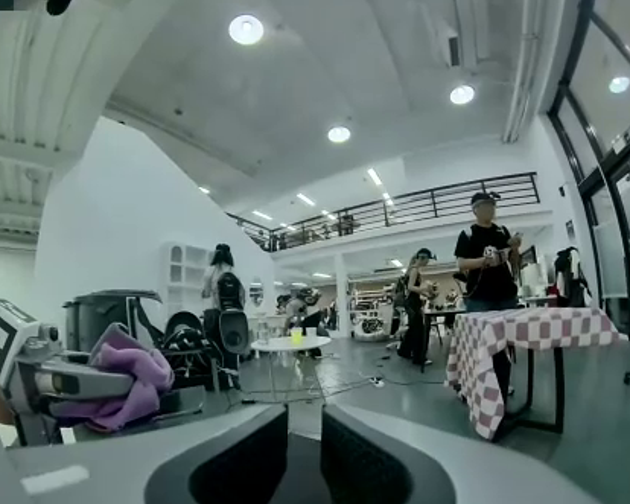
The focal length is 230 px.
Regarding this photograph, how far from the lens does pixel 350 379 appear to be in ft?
7.75

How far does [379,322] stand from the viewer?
5.08 m

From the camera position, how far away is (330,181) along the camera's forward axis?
289.22 inches

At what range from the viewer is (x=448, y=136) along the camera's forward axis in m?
5.39

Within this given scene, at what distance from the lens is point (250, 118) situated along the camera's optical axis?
566.5 cm

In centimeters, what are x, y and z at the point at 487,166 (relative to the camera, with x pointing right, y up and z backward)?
(424.8, 226.4, -499.8)

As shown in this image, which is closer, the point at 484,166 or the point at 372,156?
the point at 484,166

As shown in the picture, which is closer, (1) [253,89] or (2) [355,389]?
(2) [355,389]

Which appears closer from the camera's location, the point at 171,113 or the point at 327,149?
the point at 171,113

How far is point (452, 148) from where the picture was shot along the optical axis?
18.184 feet

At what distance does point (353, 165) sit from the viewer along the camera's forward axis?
6672mm

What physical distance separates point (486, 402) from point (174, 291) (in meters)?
3.59

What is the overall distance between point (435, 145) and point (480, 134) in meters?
1.18

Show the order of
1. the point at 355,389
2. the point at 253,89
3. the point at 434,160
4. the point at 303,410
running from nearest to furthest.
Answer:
the point at 303,410, the point at 355,389, the point at 253,89, the point at 434,160

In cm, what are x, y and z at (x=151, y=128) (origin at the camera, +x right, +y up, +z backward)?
(-416.9, 339.4, -507.1)

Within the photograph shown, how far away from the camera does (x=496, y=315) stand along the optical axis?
101.2 centimetres

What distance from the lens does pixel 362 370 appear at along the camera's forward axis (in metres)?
2.69

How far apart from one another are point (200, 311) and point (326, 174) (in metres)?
5.44

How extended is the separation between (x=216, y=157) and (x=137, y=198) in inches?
171.90

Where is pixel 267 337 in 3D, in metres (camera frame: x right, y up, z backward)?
(-0.285, -0.499, -1.277)

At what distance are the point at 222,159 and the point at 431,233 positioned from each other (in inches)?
245.55

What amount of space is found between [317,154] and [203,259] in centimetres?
493.6

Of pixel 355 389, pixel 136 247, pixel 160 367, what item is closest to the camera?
pixel 160 367
